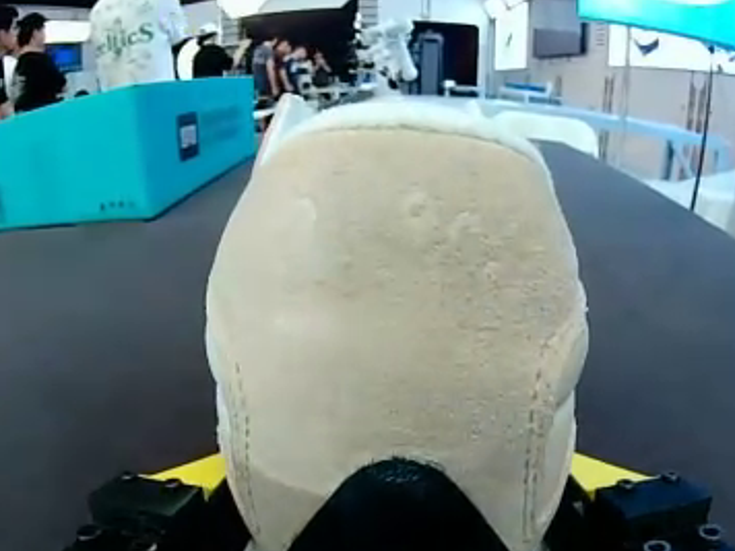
I need the actual distance from the surface at (688, 155) to the surface at (83, 149), not the on-screen one. It comes to 295.6 cm.
I need the actual distance from the surface at (122, 79) to the surface at (298, 440), not the on-screen one. It comes to 186.6 cm.
I need the actual distance from the surface at (366, 205) to the surface at (440, 378), not the on-screen one. It comes to 2.9 cm.
